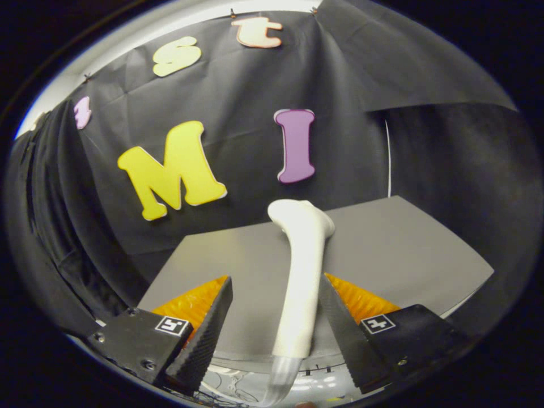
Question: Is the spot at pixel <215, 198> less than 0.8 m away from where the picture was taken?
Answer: Yes

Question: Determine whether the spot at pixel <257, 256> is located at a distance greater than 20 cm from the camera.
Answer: Yes

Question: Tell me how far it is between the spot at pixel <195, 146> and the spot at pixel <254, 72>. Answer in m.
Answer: About 0.359 m

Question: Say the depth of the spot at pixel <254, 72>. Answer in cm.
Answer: About 45.2 cm

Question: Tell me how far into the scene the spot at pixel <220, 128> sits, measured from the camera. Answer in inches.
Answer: About 20.8 in

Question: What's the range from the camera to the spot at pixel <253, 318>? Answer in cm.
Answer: About 16.4 cm

